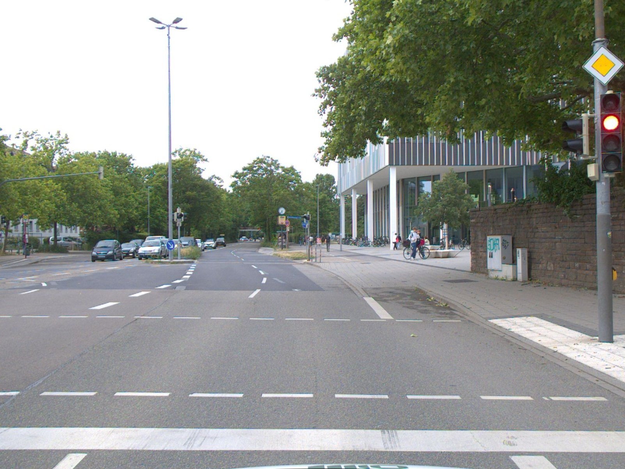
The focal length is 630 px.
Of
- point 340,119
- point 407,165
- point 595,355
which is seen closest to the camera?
point 595,355

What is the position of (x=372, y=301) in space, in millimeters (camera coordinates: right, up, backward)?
(1473, -1555, -15312)

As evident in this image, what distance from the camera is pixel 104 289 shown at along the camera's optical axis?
18932 mm

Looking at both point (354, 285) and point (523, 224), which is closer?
point (523, 224)

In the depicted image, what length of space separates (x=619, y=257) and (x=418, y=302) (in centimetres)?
478

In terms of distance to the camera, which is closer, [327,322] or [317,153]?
[327,322]

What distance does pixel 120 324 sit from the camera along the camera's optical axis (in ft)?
35.9

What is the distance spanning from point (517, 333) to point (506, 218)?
11284 mm

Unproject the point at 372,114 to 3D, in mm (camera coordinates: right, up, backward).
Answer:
(1747, 3302, -18219)

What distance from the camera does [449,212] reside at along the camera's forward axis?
47298 millimetres

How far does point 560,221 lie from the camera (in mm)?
17404

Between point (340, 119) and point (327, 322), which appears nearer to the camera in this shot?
point (327, 322)

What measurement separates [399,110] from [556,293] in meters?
6.76

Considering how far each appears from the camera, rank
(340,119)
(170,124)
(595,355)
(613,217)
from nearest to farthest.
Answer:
1. (595,355)
2. (613,217)
3. (340,119)
4. (170,124)

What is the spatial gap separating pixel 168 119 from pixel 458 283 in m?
25.7

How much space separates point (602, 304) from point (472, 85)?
5.27m

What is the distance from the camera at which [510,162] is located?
210 ft

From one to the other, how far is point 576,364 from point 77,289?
14.8 meters

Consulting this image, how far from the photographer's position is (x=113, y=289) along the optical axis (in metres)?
19.1

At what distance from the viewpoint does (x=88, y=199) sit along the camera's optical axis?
225 ft

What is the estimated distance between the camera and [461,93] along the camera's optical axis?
525 inches

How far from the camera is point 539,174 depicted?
1719 cm

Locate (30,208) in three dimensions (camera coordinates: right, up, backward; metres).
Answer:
(-24.59, 2.20, -55.45)
